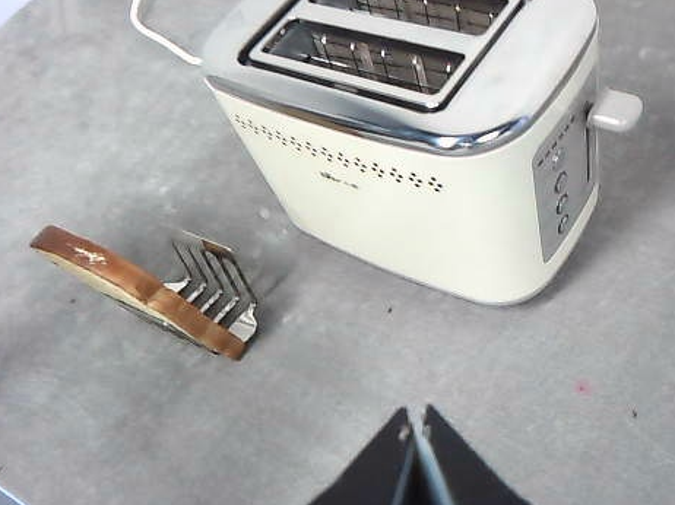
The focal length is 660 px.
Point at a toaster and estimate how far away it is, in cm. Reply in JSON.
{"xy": [420, 139], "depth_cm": 35.3}
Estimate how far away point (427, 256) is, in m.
0.45
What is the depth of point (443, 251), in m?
0.44
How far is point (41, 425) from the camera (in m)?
0.52
